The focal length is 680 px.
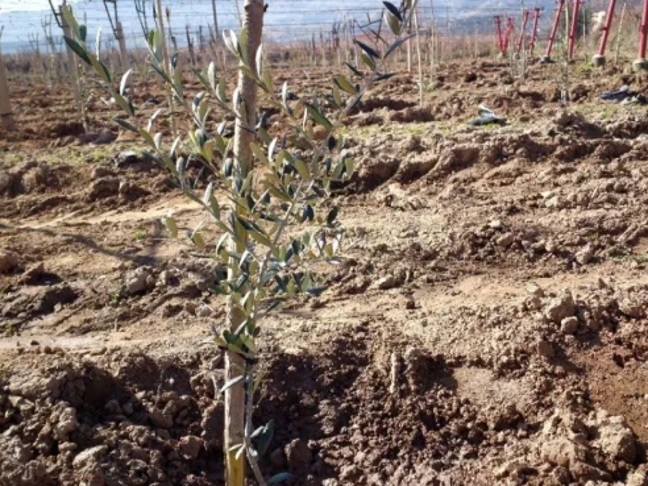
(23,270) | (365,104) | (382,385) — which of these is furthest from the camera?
(365,104)

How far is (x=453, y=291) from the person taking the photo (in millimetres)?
4086

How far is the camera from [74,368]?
3.29 meters

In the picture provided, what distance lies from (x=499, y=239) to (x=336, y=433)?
6.63 feet

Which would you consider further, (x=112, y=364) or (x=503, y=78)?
(x=503, y=78)

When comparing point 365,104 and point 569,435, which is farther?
point 365,104

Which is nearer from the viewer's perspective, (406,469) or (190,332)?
(406,469)

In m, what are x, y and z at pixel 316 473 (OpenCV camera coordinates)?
(-0.03, 1.02, 3.02)

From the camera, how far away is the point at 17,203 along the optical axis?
7.20m

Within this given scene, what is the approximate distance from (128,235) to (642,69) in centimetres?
924

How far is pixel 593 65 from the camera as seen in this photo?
44.6 ft

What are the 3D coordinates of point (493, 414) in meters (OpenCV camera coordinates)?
(0.76, 0.77, 3.04)

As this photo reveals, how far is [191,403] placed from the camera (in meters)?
3.26

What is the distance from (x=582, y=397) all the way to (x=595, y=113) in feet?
18.3

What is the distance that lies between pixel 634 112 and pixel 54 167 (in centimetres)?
642

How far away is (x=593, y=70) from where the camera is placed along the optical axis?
12.7 metres

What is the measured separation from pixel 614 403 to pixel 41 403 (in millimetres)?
2580

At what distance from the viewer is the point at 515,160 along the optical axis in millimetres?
6222

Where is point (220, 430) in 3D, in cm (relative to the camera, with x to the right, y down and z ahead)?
(-47, 85, 315)

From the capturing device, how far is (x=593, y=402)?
9.88 ft

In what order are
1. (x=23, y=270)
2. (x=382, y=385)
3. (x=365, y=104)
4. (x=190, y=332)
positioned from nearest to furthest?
(x=382, y=385)
(x=190, y=332)
(x=23, y=270)
(x=365, y=104)

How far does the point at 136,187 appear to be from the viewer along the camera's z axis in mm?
7174

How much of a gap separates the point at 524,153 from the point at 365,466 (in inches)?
162
